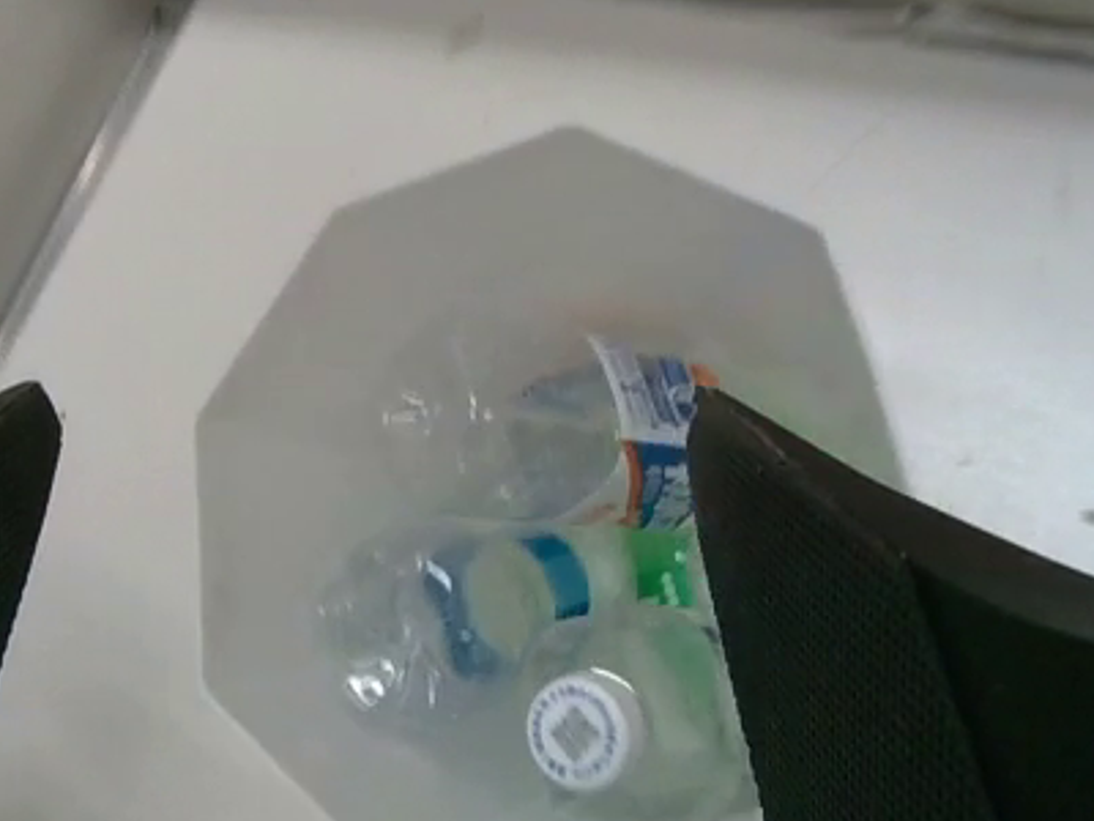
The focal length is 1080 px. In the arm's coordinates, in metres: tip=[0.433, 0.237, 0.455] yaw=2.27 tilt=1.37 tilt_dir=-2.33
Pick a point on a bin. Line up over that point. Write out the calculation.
Bin: pixel (272, 507)
Going straight down, the gripper lands at: (832, 697)
Offset right in the picture: about -0.141 m
Offset up in the picture: about 0.044 m
Picture right, in the arm's axes = (cos(yaw), sin(yaw)) = (cos(2.27), sin(2.27)) = (-0.644, 0.765)
Picture up, in the arm's axes = (-sin(yaw), cos(yaw)) = (-0.765, -0.644)
Move = offset right * picture right + offset up * picture up = -0.141 * (-0.644, 0.765) + 0.044 * (-0.765, -0.644) = (0.057, -0.136) m
New position = tip + move = (0.433, 0.237) + (0.057, -0.136) = (0.490, 0.101) m
Length of the move = sqrt(0.057^2 + (-0.136)^2) = 0.147 m
Lined up before moving (within 0.02 m)? 0.147 >= 0.02, so no
